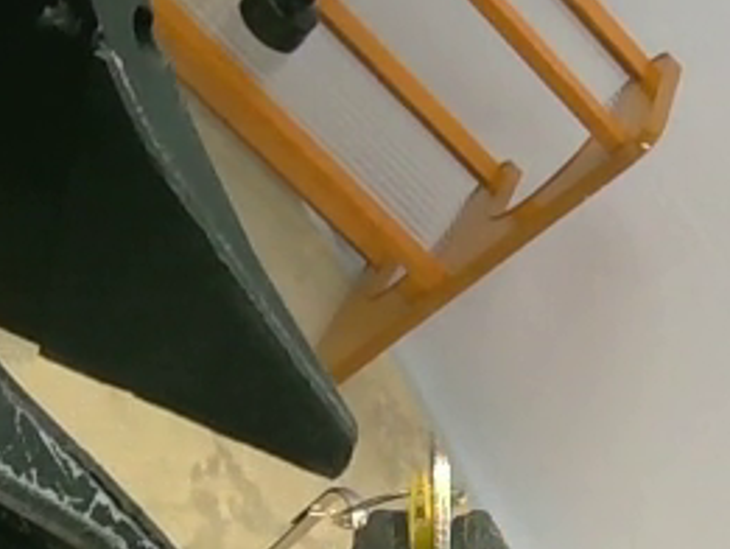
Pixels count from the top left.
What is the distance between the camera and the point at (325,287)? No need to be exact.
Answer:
0.80 m
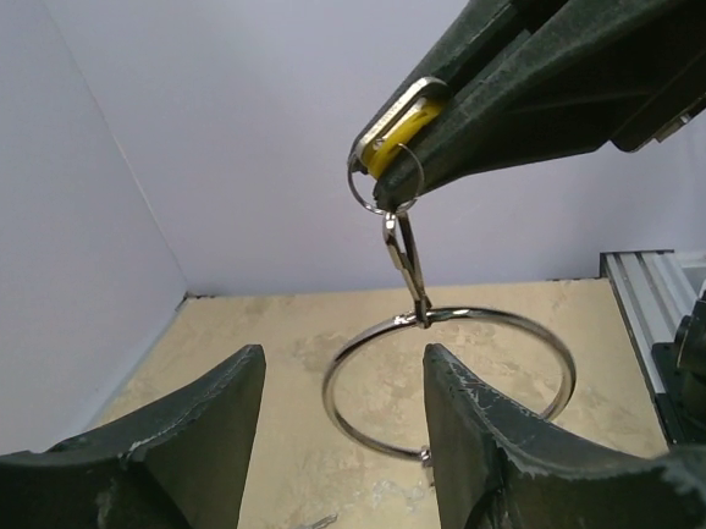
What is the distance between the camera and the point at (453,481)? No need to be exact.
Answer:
0.10 m
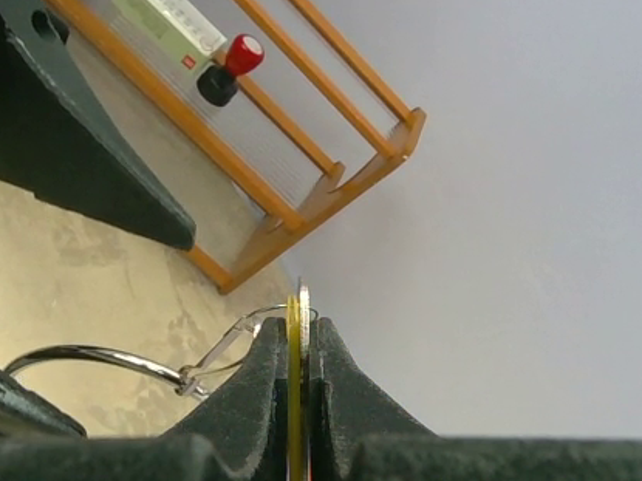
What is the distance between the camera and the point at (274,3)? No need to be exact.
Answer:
0.63 m
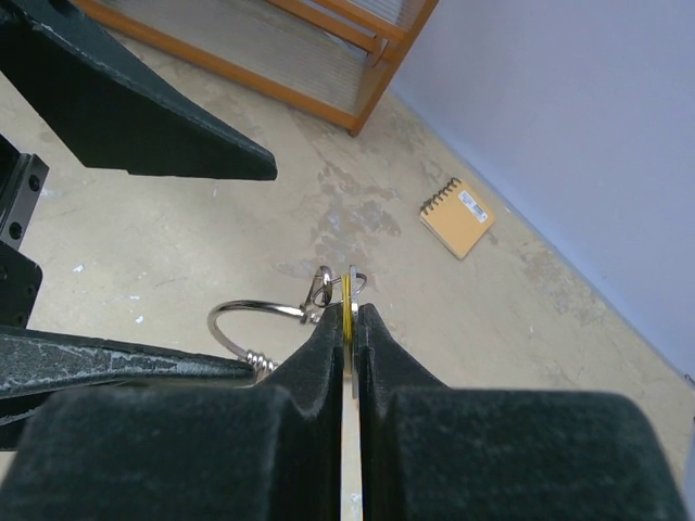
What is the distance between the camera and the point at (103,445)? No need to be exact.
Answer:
0.03 m
